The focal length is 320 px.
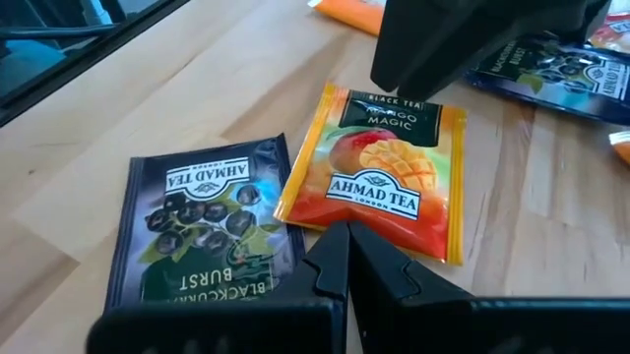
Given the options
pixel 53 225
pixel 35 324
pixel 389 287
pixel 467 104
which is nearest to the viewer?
pixel 389 287

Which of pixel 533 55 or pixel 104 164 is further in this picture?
pixel 533 55

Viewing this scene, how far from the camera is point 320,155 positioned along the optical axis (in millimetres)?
131

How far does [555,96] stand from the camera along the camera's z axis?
0.145 metres

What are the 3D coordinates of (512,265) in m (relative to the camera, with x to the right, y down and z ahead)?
(0.062, 0.029, 0.103)

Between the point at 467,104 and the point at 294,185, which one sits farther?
the point at 467,104

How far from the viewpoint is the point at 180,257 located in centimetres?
10.5

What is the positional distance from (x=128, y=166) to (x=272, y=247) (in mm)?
74

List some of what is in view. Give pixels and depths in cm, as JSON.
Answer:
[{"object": "yellow-red mango sachet", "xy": [384, 167], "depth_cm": 12.6}, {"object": "black blackcurrant sachet", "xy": [202, 221], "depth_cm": 11.3}]

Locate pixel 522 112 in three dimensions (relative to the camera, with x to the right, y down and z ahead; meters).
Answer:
(0.092, -0.030, 0.146)

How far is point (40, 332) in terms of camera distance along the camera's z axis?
3.73 inches

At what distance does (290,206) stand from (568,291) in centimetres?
9.3

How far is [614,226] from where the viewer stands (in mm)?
111

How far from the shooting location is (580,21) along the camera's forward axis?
5.55 inches

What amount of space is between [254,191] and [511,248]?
0.303 feet

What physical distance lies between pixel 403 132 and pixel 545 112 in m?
0.069

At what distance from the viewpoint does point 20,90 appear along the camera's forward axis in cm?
15.8

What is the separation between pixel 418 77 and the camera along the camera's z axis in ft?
0.452
